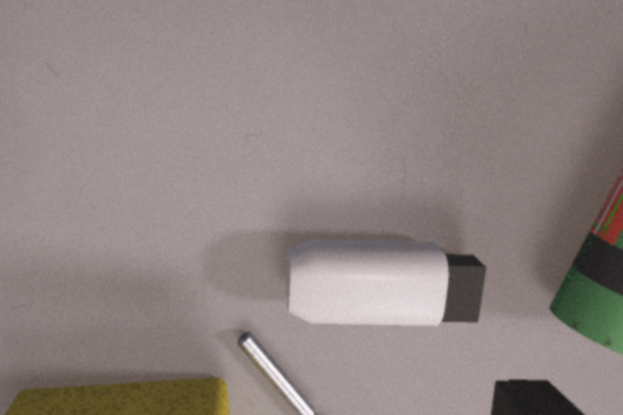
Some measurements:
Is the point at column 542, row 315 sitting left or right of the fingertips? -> right
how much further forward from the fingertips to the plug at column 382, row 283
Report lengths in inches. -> 1.3in
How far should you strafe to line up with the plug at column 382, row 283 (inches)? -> right 1.3in
